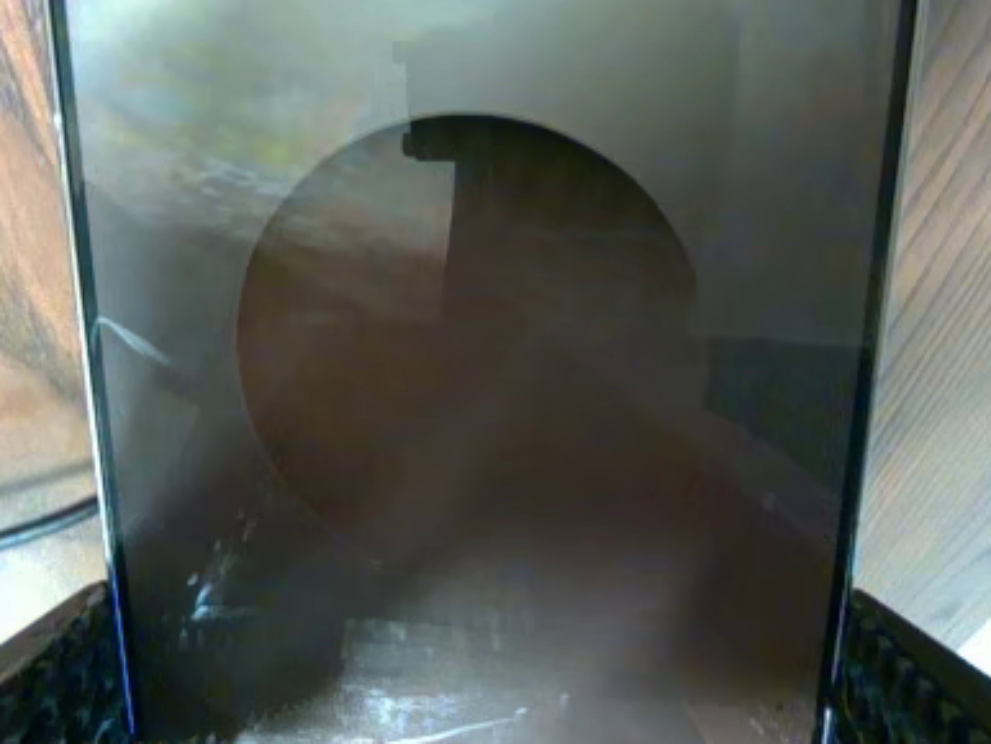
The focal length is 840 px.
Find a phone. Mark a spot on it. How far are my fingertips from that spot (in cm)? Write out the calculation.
Where the fingertips would meet: at (491, 635), depth: about 9.5 cm
Phone: at (483, 111), depth: about 8.2 cm
Ahead = object depth - fingertip depth = 8.2 - 9.5 = -1.3 cm
Right of the fingertips: about -0.1 cm
Down from the fingertips: about -5.6 cm
Distance = sqrt(ahead^2 + right^2 + down^2) = sqrt((-1.3)^2 + (-0.1)^2 + (-5.6)^2) = 5.7 cm
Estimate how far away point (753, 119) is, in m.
0.080
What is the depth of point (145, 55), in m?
0.082
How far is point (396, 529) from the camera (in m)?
0.091
